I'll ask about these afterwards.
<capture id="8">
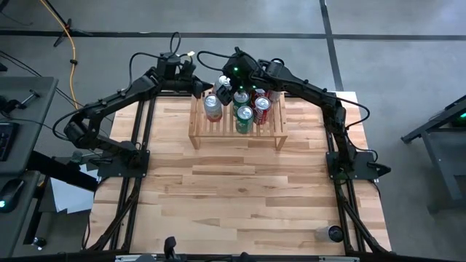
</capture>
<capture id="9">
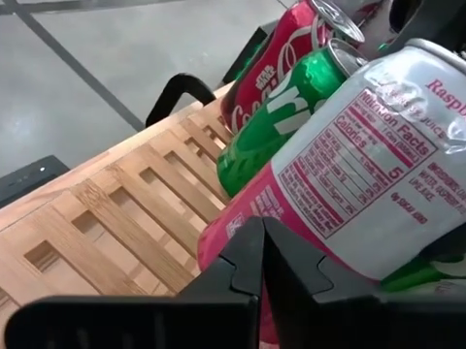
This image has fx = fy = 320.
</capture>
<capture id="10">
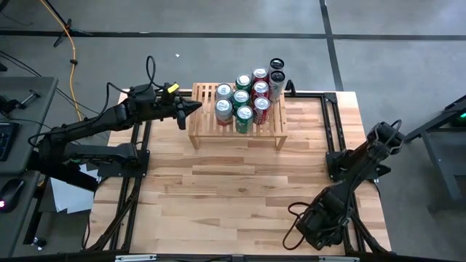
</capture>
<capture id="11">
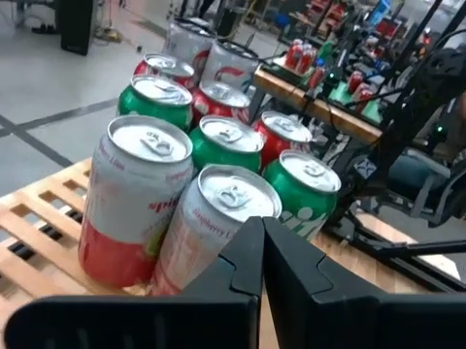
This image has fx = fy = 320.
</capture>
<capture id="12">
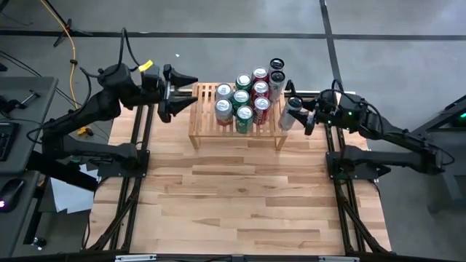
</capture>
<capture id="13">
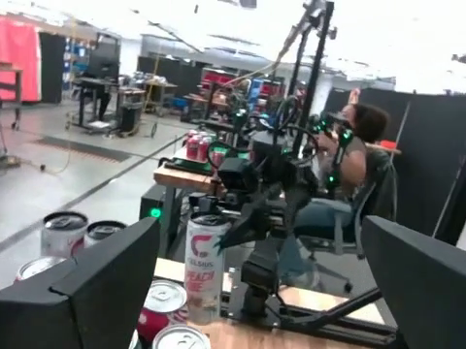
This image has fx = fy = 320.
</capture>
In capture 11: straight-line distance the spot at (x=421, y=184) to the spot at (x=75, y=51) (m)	3.216
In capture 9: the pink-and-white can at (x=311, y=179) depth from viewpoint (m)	0.124
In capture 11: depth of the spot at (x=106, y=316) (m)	0.035
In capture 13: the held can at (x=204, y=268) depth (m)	0.436
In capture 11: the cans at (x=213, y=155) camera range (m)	0.230
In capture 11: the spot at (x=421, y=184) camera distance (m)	1.798
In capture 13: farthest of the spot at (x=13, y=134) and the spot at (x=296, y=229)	spot at (x=13, y=134)
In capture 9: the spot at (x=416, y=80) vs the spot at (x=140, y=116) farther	spot at (x=140, y=116)
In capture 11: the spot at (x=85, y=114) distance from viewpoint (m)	2.286
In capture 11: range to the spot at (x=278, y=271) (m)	0.080
